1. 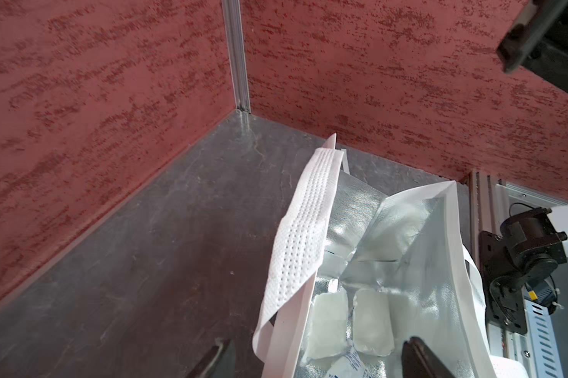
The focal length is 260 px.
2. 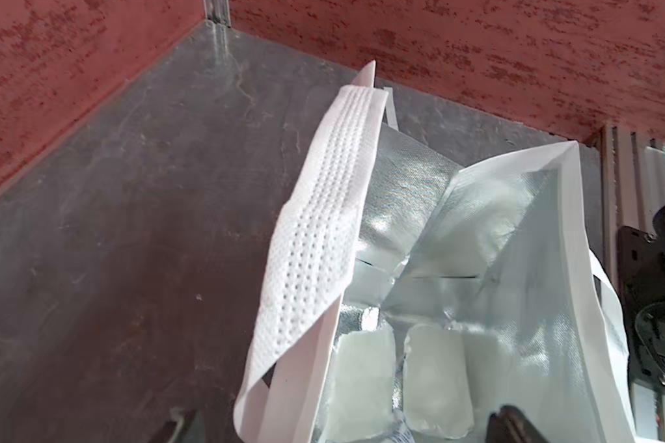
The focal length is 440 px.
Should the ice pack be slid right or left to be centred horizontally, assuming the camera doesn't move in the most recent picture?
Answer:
left
